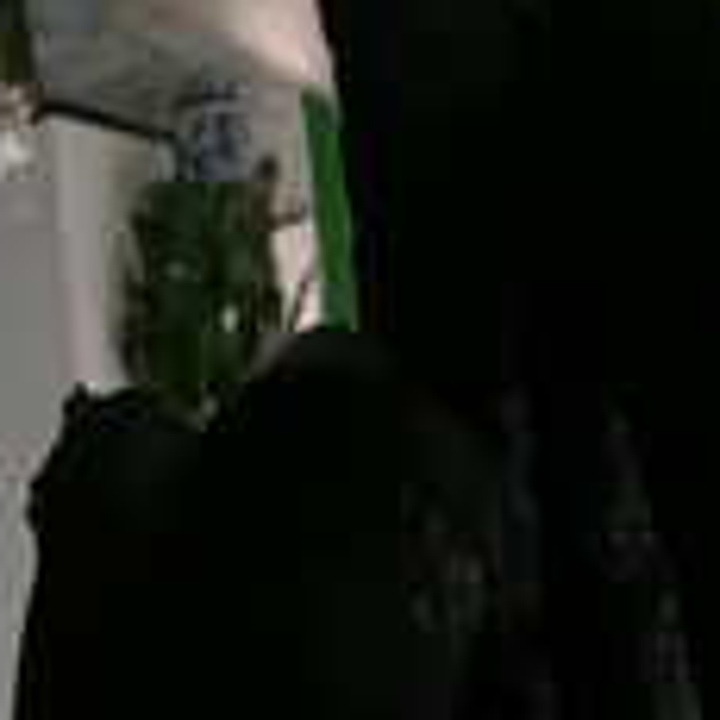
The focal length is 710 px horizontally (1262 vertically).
Can you tell how far pixel [115, 197] is from the camera, in cm? Reply in plain English.
Answer:
It's roughly 295 cm from the lens.
Guess how far pixel [172, 272] is from the lens. Give it in cm. Reply in plain English.
Answer:
Its depth is about 289 cm.
Where along the depth axis is pixel [216, 266], counting from the camera, in cm? Reply in plain English.
Answer:
Around 287 cm.
I want to know how far pixel [134, 259] is from the camera. Give it in cm. Reply in plain English.
Answer:
Depth: 301 cm.
Quick sanity check: pixel [247, 322] more than 100 cm out from the camera?
Answer:
yes
Could you work out the distance between pixel [134, 259] and pixel [172, 272], in cm? Reply in plain English.
Answer:
Approximately 22 cm.
